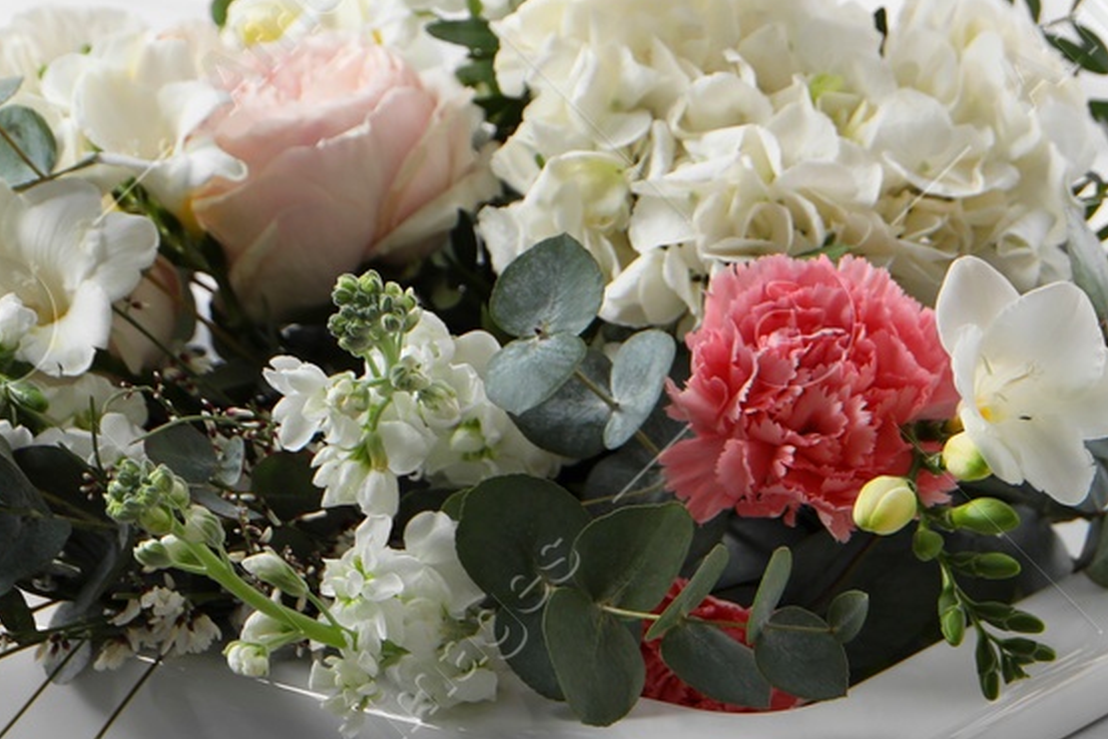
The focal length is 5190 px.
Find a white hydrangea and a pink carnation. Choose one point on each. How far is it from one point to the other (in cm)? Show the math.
White hydrangea: at (787, 134), depth ≈ 131.5 cm
Pink carnation: at (803, 390), depth ≈ 127.4 cm
Gap across the image ≈ 6.1 cm
Depth gap = 131.5 - 127.4 = 4.1 cm
Distance = √(gap across the image² + depth gap²) = √(6.1² + 4.1²) = 7.3 cm
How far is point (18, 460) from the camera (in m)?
1.32
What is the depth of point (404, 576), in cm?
127.8
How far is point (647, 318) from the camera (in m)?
1.31
